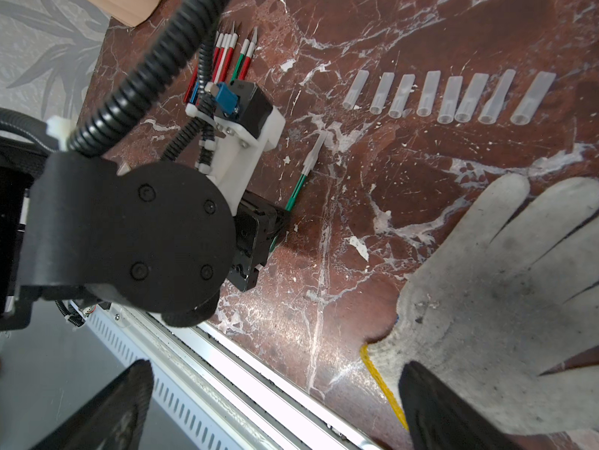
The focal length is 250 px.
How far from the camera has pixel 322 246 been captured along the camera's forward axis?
281mm

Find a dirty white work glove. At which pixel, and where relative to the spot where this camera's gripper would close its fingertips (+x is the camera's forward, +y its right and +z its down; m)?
(506, 291), offset (0.121, 0.169, -0.002)

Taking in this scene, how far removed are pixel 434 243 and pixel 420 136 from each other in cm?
9.9

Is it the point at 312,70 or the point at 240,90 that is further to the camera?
the point at 312,70

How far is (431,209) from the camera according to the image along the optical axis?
249 mm

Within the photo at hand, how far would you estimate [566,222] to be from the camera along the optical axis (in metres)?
0.209

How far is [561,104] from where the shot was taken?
0.227 meters

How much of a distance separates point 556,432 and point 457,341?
0.234 ft

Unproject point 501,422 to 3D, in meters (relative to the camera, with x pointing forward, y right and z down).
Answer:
(0.202, 0.147, 0.136)

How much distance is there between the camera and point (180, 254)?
100 mm

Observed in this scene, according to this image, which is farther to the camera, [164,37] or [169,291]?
[169,291]

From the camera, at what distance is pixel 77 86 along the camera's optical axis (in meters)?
0.584

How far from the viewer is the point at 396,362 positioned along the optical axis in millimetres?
227

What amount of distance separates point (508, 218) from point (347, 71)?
0.213 meters

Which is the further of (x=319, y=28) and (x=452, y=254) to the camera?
(x=319, y=28)

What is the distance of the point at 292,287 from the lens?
287 mm

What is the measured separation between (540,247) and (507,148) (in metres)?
0.080

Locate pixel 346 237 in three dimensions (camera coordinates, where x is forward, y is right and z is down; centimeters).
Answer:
(27.4, 4.7, 1.2)
